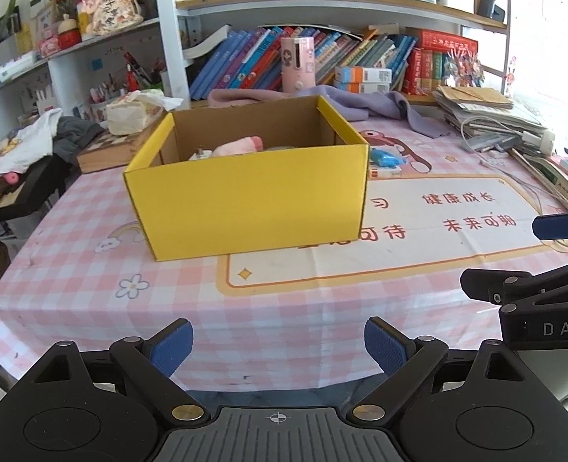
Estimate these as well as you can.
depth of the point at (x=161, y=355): 100 mm
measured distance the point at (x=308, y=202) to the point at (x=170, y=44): 599 mm
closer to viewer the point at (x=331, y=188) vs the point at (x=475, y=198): the point at (x=331, y=188)
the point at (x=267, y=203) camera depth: 304 mm
